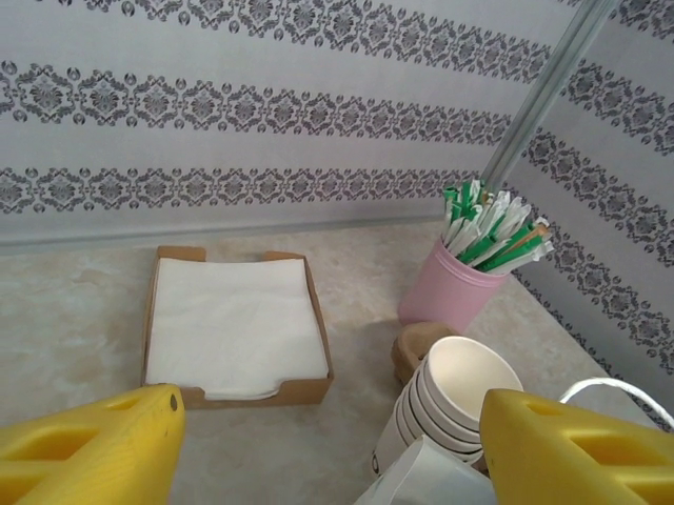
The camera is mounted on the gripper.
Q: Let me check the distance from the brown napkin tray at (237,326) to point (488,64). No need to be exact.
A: 61 cm.
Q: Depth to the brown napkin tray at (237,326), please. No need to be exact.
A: 51 cm.
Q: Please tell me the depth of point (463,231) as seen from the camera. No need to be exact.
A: 51 cm.
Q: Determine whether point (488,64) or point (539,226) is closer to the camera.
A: Point (539,226).
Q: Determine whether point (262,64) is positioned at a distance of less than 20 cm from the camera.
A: No.
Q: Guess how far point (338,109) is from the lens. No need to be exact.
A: 66 cm.
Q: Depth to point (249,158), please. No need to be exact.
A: 65 cm.
